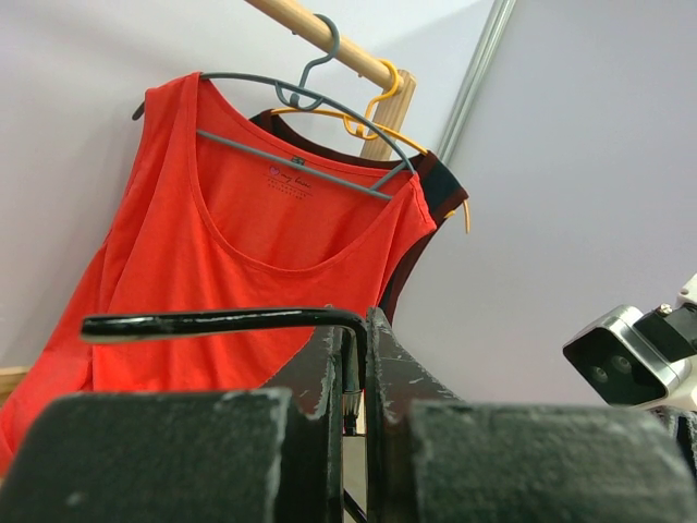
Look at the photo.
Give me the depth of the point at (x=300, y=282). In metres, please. About 0.543 m.
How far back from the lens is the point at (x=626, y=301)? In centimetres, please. About 72.2 cm.
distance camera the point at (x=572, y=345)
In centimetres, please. About 21.8 cm.
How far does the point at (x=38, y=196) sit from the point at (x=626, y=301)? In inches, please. About 35.2 in.
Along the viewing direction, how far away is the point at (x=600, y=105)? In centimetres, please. About 78.1 cm.
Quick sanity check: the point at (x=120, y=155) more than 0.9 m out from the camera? Nope.
